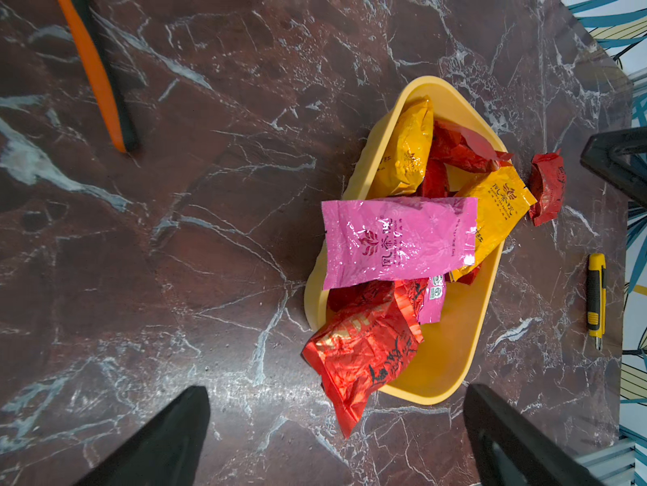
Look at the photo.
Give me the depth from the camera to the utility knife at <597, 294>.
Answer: ~470 millimetres
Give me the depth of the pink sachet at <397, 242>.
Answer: ~178 millimetres
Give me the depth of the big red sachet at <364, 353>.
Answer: ~165 millimetres
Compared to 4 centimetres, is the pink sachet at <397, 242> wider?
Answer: Yes
